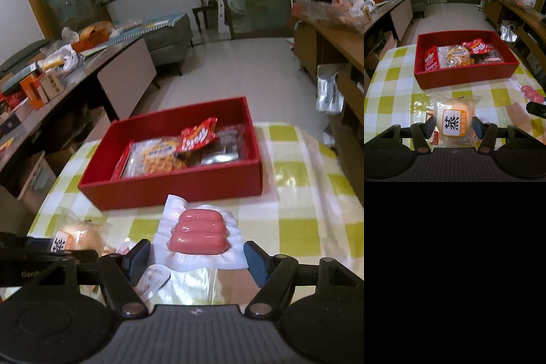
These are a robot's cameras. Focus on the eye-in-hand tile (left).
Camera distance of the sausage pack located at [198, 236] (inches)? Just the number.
5.4

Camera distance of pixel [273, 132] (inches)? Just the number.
15.2

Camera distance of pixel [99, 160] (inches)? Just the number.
15.2

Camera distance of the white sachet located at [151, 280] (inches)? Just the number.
10.1

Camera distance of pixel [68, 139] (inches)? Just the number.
29.1

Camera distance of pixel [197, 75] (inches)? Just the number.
53.4

